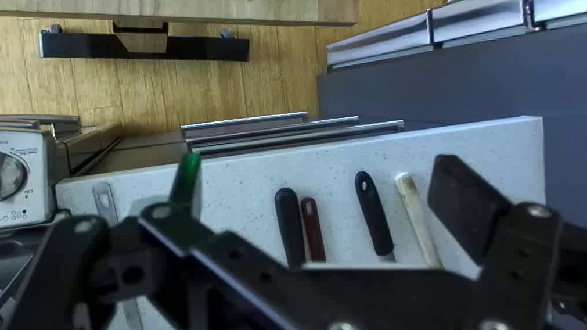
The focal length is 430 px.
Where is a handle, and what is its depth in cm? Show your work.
Location: (368, 198)
Edges: (359, 171), (387, 254)
Apparent span = sqrt((387 - 359)^2 + (254 - 171)^2) = 88 px
True span: about 11.8 cm
Depth = focal length * true span / apparent span = 430 * 11.8 / 88 = 57.7 cm
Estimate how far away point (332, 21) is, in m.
0.59
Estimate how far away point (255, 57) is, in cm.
142.0
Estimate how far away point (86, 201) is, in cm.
51.8
